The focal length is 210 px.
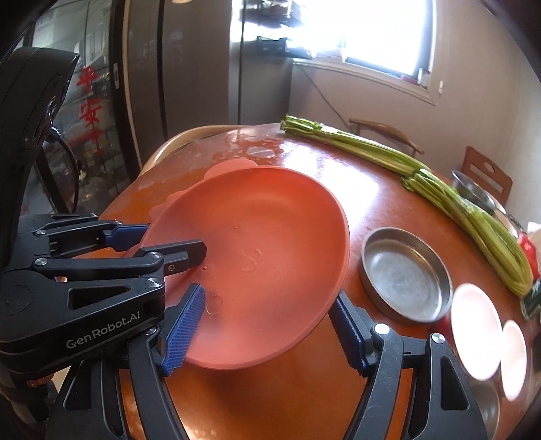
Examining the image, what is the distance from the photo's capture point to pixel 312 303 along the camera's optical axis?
0.103 metres

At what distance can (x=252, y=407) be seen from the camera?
11.6 cm

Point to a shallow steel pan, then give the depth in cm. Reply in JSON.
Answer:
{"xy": [405, 273], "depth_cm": 21.3}

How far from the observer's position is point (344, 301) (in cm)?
9.3

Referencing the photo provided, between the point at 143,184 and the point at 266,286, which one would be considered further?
the point at 143,184

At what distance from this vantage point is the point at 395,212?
30.6 centimetres

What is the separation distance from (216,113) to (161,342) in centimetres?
92.8

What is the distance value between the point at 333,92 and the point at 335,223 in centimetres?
130.4

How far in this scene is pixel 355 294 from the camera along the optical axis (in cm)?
19.5

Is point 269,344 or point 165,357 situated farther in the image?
point 269,344

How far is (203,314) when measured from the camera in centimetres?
11.6

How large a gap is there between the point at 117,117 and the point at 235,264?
1.766 m

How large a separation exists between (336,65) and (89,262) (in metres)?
1.411

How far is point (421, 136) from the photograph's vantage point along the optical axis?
917 millimetres

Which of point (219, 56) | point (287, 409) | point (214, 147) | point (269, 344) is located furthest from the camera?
point (219, 56)

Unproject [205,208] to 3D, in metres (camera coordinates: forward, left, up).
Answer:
(0.163, 0.050, 0.018)

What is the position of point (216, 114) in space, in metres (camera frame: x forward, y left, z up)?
(0.790, 0.220, 0.509)

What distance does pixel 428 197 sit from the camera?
34.7 cm
